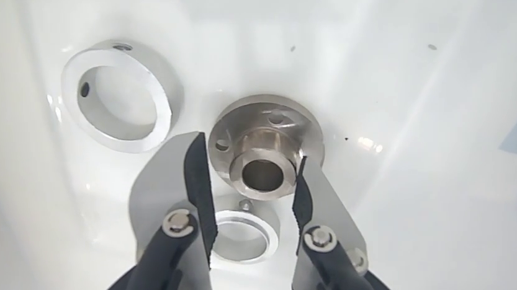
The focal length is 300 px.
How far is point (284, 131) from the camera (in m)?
0.13
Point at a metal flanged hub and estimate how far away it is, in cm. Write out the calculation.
Position in the image: (265, 144)
Edge pixels: (227, 182), (302, 106)
Span in pixels = √((302 − 227)² + (182 − 106)²) = 107 px
Physical span ≈ 4.8 cm
Distance from the camera = focal length × physical span / span in pixels = 300 × 4.8 / 107 = 13.5 cm
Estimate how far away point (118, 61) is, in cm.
11.6
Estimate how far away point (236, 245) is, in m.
0.19
